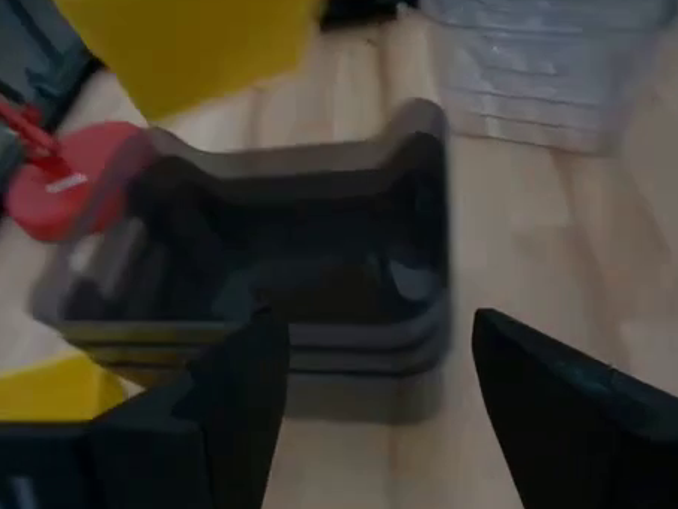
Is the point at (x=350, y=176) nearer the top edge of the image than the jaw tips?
yes
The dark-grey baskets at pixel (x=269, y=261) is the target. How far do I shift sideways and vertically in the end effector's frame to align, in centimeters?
left by 6.9 centimeters; down by 7.5 centimeters
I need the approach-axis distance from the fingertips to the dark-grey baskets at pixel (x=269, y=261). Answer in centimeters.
24.0 centimeters
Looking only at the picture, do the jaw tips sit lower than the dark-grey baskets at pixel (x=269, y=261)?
yes
